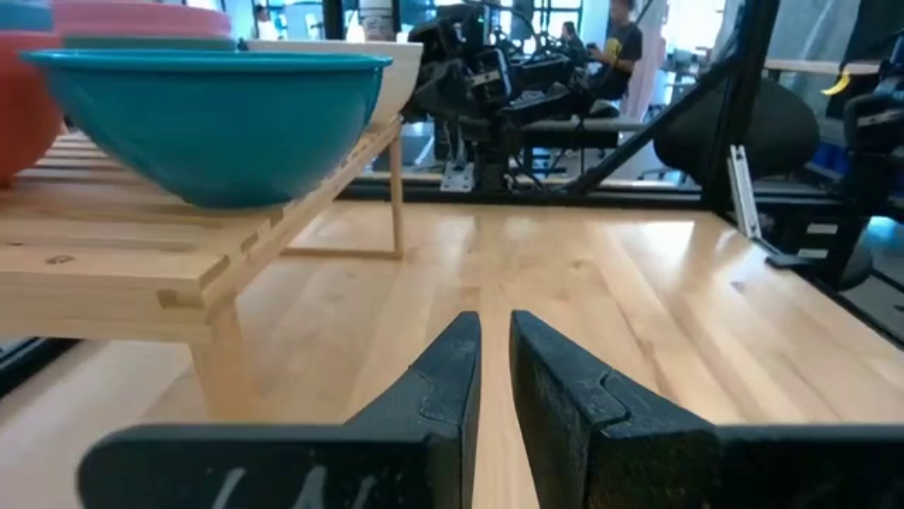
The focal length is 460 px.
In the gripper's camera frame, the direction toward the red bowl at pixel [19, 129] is up.
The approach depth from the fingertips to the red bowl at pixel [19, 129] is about one hundred twenty-two millimetres.
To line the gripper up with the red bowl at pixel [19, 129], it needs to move two hundred fourteen millimetres left.
